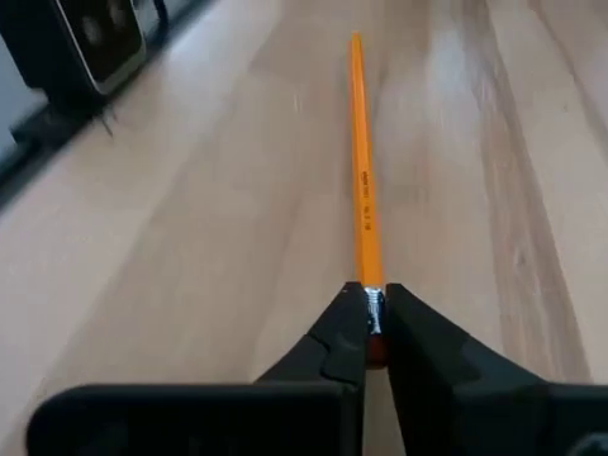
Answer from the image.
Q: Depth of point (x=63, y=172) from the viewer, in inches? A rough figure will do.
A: roughly 6 in
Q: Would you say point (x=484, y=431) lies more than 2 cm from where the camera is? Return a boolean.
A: true
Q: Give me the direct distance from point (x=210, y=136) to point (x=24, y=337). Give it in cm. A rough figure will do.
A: roughly 10 cm
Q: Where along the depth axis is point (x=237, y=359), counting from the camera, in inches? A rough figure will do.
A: roughly 4 in
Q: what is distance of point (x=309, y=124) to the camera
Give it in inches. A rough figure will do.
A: roughly 7 in
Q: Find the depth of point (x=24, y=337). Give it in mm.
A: roughly 111 mm
